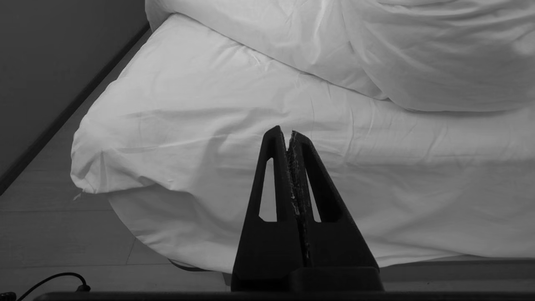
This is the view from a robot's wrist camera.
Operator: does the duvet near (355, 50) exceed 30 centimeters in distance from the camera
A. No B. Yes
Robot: B
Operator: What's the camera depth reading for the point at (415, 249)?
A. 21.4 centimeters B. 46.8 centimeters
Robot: B
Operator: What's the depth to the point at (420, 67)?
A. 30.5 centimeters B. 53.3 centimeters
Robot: A
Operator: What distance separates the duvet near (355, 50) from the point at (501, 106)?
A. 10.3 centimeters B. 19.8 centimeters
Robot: B
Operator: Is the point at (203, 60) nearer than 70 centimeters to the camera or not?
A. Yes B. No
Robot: A
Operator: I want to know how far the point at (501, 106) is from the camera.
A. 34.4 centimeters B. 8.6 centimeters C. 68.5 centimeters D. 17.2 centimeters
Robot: A
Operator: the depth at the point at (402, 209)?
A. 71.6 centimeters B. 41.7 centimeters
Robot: B
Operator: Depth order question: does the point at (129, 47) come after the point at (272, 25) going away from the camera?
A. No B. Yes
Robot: B
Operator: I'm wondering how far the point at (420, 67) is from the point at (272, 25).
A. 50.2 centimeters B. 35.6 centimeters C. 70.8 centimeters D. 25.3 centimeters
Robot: D
